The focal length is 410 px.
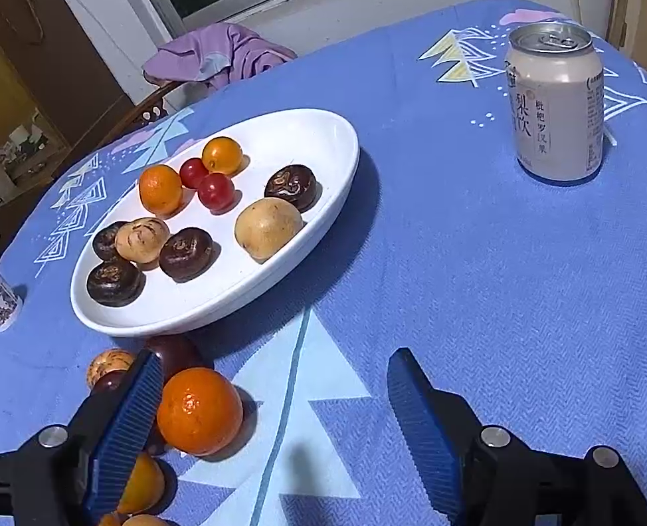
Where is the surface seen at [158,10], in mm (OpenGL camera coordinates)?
(-596, 953, -1233)

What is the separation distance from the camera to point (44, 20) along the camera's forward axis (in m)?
0.96

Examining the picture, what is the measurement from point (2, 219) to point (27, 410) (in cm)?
125.7

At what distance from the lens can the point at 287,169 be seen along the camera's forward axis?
289 millimetres

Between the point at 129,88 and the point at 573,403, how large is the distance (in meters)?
1.65

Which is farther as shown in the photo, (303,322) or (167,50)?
(167,50)

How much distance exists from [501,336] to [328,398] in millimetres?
92

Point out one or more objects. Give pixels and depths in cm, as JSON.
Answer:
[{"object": "purple garment", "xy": [215, 54], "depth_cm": 99.0}, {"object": "plate", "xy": [208, 320], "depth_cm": 22.2}, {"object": "mandarin", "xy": [200, 409], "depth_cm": 17.9}, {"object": "drink can", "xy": [557, 110], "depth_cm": 19.4}]

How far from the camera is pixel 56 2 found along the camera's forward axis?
1.00 m

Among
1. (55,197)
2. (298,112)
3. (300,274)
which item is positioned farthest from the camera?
(55,197)

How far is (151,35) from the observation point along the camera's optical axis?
3.984ft

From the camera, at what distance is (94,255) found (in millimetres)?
327

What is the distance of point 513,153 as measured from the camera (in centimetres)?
26.8

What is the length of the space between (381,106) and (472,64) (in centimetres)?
11.1

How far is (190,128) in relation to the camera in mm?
514

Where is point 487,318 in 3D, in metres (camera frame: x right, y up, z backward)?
(0.084, -0.029, -0.196)

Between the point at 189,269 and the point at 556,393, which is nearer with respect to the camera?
the point at 556,393

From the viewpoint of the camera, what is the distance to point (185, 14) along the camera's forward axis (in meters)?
1.29
